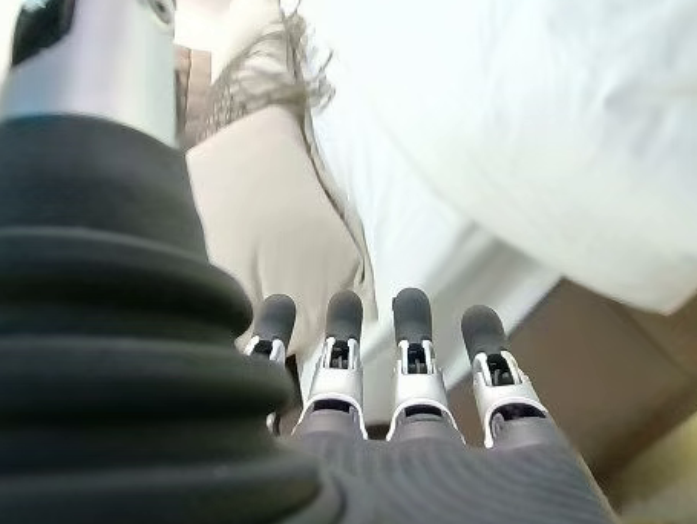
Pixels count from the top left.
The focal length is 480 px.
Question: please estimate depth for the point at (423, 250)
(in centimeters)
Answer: The depth is 63.6 cm.

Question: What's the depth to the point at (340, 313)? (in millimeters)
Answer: The depth is 178 mm.

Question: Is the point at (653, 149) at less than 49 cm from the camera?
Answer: Yes.

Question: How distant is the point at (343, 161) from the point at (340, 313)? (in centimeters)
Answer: Best guess: 69.7 cm.

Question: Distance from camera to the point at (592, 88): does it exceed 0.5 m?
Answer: No.

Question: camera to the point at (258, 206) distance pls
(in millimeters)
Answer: The depth is 851 mm.

